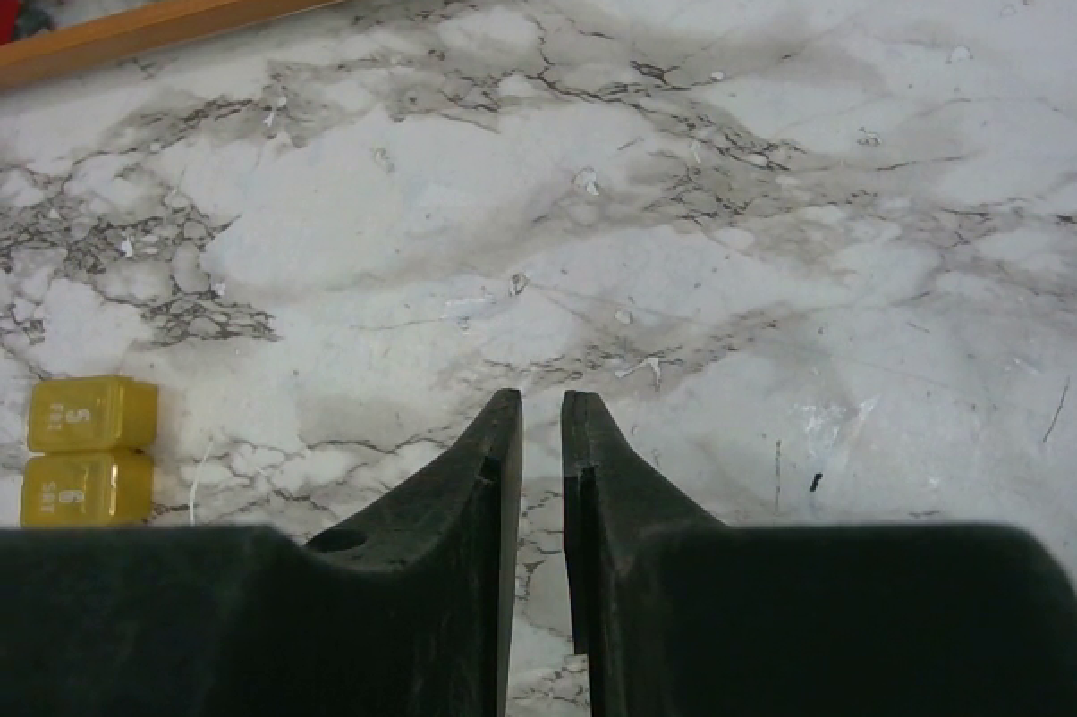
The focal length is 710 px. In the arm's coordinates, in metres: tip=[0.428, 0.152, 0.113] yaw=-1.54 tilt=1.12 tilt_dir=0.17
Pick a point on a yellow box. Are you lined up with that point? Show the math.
Yellow box: pixel (104, 412)
Where the gripper would land, going straight down: (627, 430)
Gap right in the image ≈ -0.197 m
Gap up in the image ≈ 0.009 m
Image right, in the arm's axes = (cos(yaw), sin(yaw)) = (cos(-1.54), sin(-1.54)) = (0.031, -1.000)
Image up, in the arm's axes = (-sin(yaw), cos(yaw)) = (1.000, 0.031)
Move = gap right × image right + gap up × image up = -0.197 × (0.031, -1.000) + 0.009 × (1.000, 0.031) = (0.003, 0.197) m
Goal = tip + move = (0.428, 0.152) + (0.003, 0.197) = (0.431, 0.349) m
Distance to move = √(0.003² + 0.197²) = 0.197 m
Lined up (within 0.02 m)? 0.197 ≥ 0.02, so no
